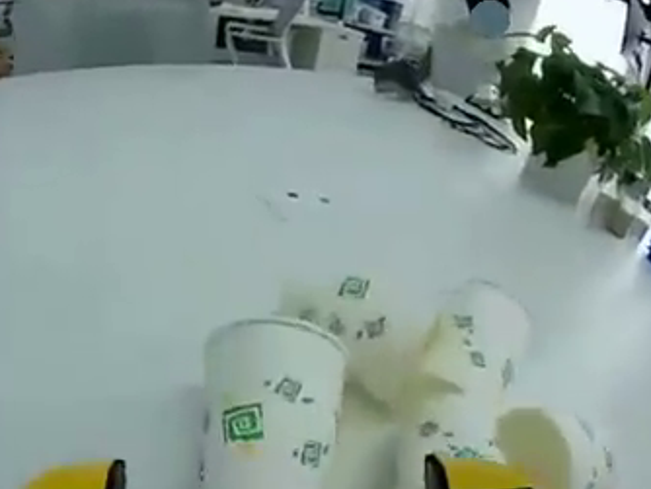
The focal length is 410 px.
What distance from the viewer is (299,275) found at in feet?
1.040

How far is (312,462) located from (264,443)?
0.066 feet

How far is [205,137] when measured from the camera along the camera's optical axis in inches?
19.28

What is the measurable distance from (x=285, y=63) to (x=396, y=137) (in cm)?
174.2

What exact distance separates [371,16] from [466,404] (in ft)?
17.700

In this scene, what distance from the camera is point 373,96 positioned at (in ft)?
2.945

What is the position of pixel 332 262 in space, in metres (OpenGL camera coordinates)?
(0.006, -0.014, -0.343)

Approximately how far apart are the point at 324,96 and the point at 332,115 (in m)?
0.127

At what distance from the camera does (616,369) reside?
32.9cm

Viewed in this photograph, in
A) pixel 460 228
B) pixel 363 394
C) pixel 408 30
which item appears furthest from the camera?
pixel 408 30

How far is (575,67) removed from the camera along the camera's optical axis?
1.864ft

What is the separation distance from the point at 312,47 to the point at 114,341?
299.7 cm

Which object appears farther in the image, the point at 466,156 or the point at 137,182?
the point at 466,156

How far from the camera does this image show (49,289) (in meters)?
0.236

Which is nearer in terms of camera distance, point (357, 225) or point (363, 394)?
point (363, 394)

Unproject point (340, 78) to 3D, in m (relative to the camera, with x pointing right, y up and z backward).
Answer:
(0.044, 0.414, -0.976)

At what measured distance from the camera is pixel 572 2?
4244 mm

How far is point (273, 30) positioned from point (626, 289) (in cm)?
230.9

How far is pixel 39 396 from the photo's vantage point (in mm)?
175

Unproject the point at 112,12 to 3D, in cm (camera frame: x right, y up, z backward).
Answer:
(-42.2, 49.4, -67.5)

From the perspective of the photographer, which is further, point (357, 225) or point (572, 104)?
point (572, 104)

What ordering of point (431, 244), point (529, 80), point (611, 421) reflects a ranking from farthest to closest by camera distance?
point (529, 80) → point (431, 244) → point (611, 421)

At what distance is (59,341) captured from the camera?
0.680ft
